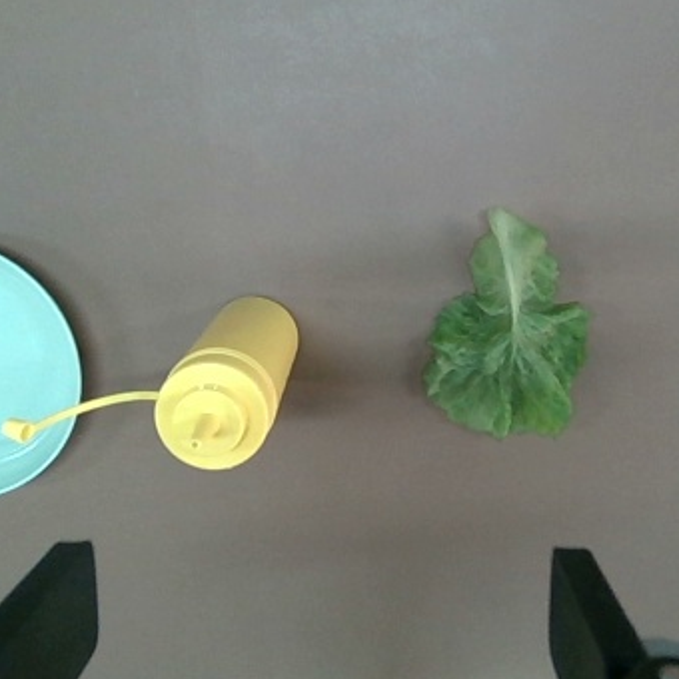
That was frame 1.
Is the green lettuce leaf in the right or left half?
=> right
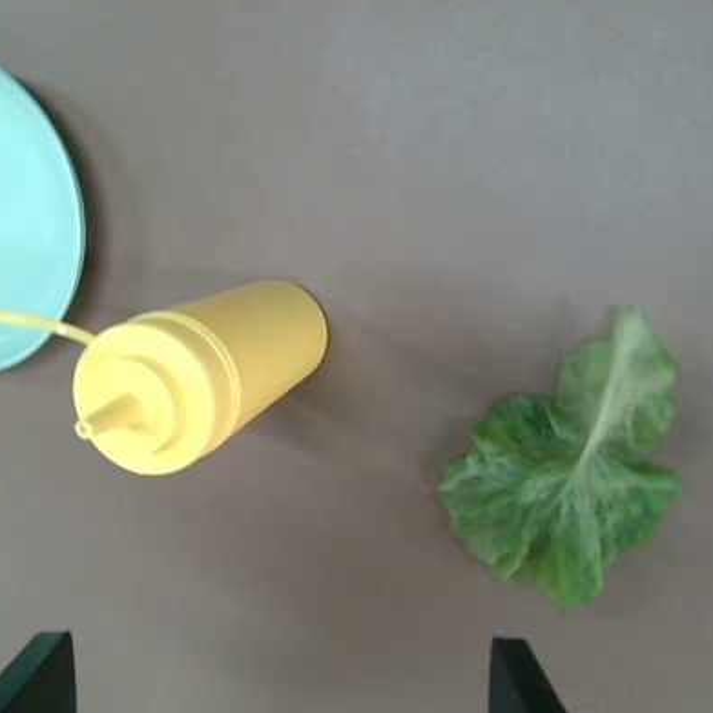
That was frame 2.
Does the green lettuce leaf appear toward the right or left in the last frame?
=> right
